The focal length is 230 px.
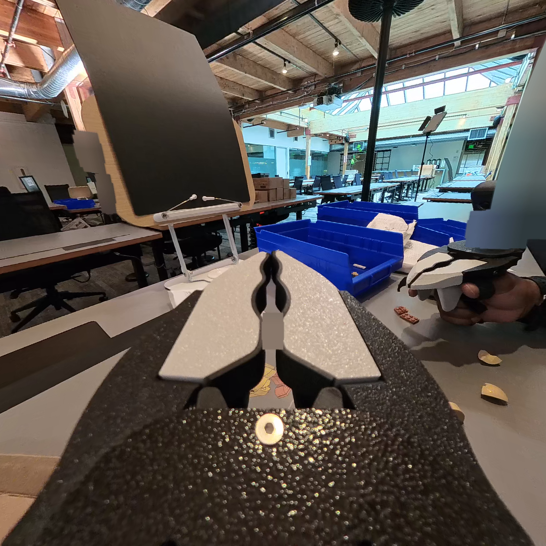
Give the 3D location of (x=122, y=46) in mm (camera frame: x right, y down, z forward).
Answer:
(-289, -436, 440)

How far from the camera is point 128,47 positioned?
1.473ft

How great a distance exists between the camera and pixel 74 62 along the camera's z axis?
11.247 ft

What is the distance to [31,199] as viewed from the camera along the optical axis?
186.0 centimetres

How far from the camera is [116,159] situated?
418 mm

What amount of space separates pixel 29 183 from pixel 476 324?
7.00m

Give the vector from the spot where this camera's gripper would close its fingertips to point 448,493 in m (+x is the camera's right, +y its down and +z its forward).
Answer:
(0.032, 0.050, -0.102)

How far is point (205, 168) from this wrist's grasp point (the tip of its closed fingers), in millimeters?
478

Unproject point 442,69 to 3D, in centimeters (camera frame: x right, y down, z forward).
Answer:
(331.4, -397.5, 447.5)

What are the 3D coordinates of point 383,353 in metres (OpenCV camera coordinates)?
(0.034, 0.025, 0.070)

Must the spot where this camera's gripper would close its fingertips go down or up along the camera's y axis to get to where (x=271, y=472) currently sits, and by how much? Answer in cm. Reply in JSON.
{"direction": "down", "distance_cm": 4.8}

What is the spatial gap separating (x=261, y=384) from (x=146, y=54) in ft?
2.17

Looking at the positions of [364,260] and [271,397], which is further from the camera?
[364,260]

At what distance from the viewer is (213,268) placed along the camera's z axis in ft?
2.01

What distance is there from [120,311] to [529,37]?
6.70 meters

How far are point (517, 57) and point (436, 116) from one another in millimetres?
2984

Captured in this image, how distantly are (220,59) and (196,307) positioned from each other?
629.2cm

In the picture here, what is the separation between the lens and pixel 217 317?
82 mm

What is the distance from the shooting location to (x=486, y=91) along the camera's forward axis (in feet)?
15.98

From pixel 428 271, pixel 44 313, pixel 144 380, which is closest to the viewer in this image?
pixel 144 380

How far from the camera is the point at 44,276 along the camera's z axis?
134.1 cm

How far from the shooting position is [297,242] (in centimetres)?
46.8

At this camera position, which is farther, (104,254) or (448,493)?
(104,254)

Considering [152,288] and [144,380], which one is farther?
[152,288]

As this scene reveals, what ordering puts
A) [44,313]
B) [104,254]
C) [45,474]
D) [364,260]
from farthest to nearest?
[44,313], [104,254], [364,260], [45,474]

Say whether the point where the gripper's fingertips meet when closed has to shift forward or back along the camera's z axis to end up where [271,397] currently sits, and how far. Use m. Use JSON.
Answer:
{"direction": "forward", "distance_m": 0.109}

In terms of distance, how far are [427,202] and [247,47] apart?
4.82 meters
